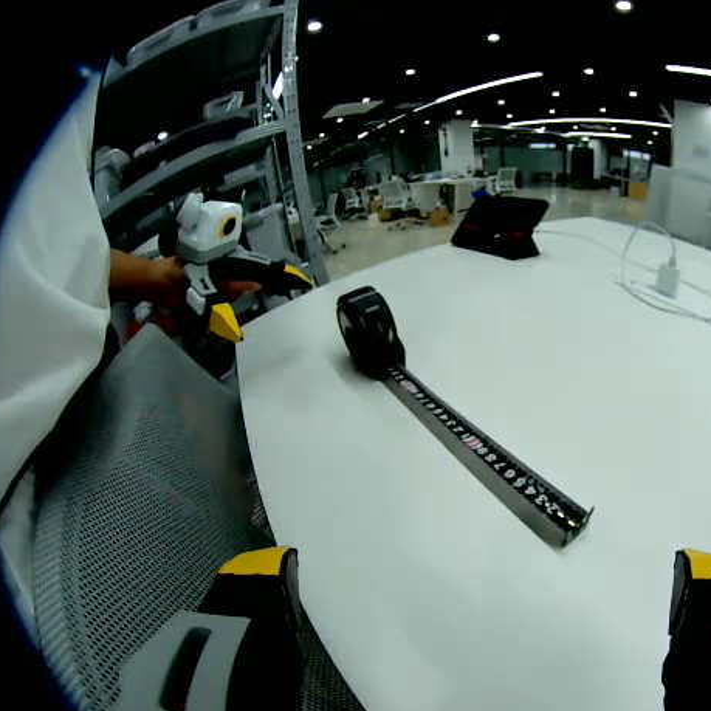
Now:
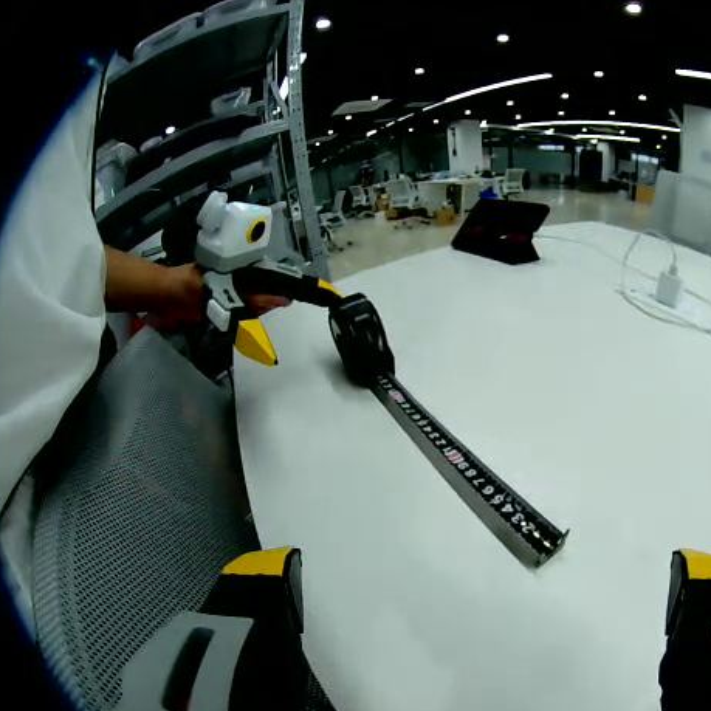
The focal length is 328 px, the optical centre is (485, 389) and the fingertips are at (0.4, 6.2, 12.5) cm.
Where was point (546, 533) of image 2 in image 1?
[570, 513]
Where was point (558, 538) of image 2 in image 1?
[582, 517]
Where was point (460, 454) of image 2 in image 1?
[479, 440]
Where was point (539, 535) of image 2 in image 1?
[564, 514]
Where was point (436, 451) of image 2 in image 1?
[454, 438]
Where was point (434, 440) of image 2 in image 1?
[451, 428]
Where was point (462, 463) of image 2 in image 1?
[481, 449]
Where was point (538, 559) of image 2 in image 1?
[564, 538]
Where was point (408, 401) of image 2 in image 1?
[421, 391]
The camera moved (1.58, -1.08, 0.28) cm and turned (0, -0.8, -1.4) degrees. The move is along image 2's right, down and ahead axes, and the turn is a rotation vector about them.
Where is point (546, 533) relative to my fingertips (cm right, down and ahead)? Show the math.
In image 1: (570, 513)
Lens distortion: small
With the camera's turn undone = (570, 513) rotated by (0, 0.8, 1.4) degrees = (572, 516)
Disparity in x = 572 - 546 = 26 px
Pixels from centre = 572 - 485 = 87 px
Depth = (focal length * move right - pixels from centre * move ahead) / disparity = (328 * 1.58 - 87 * 0.28) / 26 = (518.24 - 24.36) / 26 = 493.88 / 26 = 19.0 cm
Right of the camera ≈ 3.8 cm
Down from the camera ≈ 9.1 cm
Offset = (right, down, depth) - fingertips = (3.8, 9.1, 19.0) - (0.4, 6.2, 12.5) = (3.4, 2.9, 6.5) cm
Is that point where the fingertips would close? no
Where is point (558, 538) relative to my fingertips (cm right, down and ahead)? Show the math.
In image 1: (582, 517)
Lens distortion: large, but it mostly cancels out here
With the camera's turn undone = (582, 517) rotated by (0, 0.8, 1.4) degrees = (584, 520)
Disparity in x = 584 - 558 = 26 px
Pixels from centre = 584 - 485 = 99 px
Depth = (focal length * move right - pixels from centre * move ahead) / disparity = (328 * 1.58 - 99 * 0.28) / 26 = (518.24 - 27.72) / 26 = 490.52 / 26 = 18.9 cm
Right of the camera ≈ 4.6 cm
Down from the camera ≈ 9.4 cm
Offset = (right, down, depth) - fingertips = (4.6, 9.4, 18.9) - (0.4, 6.2, 12.5) = (4.2, 3.2, 6.4) cm
Is that point where the fingertips would close? no
